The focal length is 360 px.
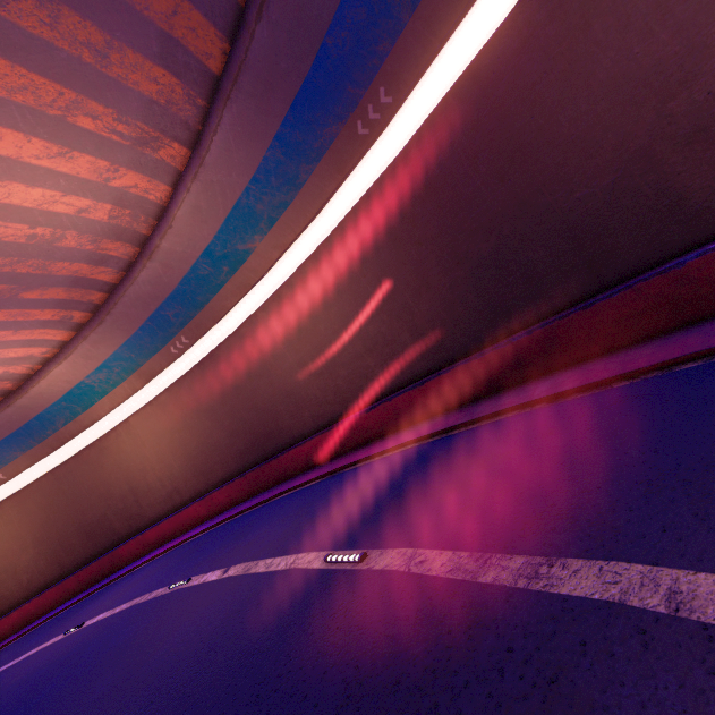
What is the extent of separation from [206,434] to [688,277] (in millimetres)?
20604

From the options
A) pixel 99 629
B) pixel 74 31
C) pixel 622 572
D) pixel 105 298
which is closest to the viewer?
pixel 622 572

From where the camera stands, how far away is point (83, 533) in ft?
75.3

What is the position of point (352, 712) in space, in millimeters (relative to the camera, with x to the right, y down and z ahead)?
(-43, 3527, 3600)

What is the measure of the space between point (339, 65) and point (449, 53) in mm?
2844

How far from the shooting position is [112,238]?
535 inches

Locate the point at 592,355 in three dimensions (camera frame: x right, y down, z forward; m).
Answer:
(5.72, -0.05, 8.80)

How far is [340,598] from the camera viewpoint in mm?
5616

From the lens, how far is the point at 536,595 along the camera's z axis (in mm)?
3637

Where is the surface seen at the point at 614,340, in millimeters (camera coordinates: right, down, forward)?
(5951, -391, 8352)

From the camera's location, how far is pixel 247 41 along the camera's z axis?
8872mm

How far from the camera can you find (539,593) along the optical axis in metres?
3.64

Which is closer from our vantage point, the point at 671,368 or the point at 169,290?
the point at 671,368

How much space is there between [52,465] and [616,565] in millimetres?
30223

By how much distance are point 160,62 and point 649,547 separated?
13132 millimetres

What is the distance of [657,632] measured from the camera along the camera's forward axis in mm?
2719

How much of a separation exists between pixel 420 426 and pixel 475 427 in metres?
3.06

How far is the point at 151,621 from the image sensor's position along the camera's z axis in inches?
390

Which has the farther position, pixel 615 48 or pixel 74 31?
pixel 74 31

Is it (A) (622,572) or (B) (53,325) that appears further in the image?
(B) (53,325)

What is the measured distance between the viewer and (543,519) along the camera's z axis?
464cm

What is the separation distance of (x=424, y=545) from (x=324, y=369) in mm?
10639

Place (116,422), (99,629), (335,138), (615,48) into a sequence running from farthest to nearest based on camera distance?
1. (116,422)
2. (99,629)
3. (335,138)
4. (615,48)
